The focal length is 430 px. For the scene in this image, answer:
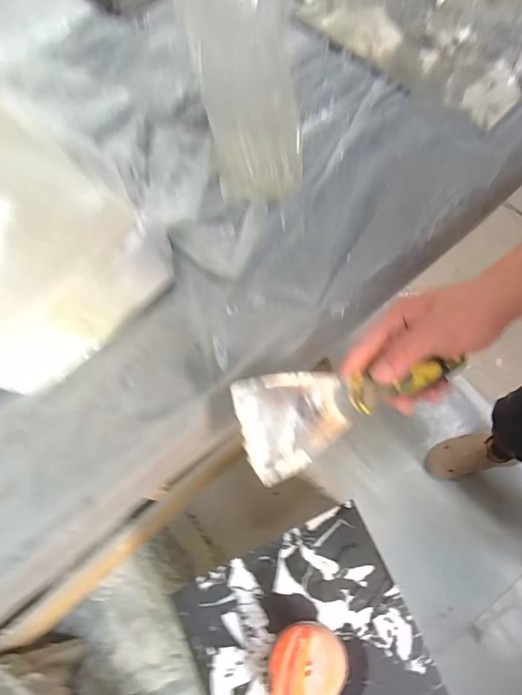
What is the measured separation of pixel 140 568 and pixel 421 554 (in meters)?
0.78

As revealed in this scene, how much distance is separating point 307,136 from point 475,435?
3.110 ft

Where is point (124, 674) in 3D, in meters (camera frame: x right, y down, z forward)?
(-0.337, 0.847, 1.071)

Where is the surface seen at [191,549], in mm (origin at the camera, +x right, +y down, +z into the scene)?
(-182, 581, 1195)

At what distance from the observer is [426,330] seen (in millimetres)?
303

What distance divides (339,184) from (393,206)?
0.06 meters

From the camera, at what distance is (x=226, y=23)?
0.32 m

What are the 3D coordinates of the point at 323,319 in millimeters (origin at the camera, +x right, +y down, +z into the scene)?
(61, -21, 392)

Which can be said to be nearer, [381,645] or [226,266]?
[226,266]

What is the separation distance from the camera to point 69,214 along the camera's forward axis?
366mm

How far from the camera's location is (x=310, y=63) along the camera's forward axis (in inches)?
20.83

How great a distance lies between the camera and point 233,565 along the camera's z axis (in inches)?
26.41

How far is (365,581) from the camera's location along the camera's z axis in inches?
24.13

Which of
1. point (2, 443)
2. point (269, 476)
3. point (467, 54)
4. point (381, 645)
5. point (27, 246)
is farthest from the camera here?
point (381, 645)

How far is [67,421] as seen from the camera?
15.54 inches

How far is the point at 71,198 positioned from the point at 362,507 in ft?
3.46

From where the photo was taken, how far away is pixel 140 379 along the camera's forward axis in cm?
40.1

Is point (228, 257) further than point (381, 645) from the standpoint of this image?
No

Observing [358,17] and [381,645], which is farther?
[381,645]

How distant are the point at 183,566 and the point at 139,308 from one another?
100.6 cm

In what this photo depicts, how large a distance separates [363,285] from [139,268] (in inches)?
7.40

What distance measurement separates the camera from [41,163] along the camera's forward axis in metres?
0.40

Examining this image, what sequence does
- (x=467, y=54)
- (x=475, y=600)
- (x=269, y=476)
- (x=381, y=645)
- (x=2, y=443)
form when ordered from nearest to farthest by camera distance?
(x=269, y=476) → (x=2, y=443) → (x=467, y=54) → (x=381, y=645) → (x=475, y=600)
